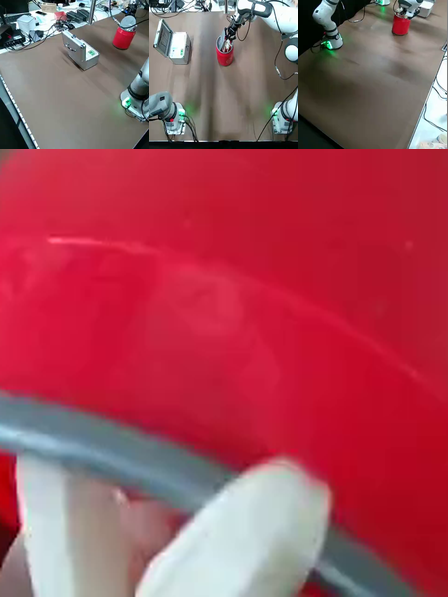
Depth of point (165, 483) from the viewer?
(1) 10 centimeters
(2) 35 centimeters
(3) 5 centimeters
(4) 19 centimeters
(1)
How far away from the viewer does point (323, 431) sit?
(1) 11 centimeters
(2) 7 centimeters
(1)
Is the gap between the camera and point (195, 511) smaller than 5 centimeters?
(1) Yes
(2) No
(2)
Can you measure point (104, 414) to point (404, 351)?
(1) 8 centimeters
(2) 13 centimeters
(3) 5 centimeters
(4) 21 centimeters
(3)
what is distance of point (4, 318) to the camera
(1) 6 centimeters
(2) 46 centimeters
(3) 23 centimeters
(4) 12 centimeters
(4)
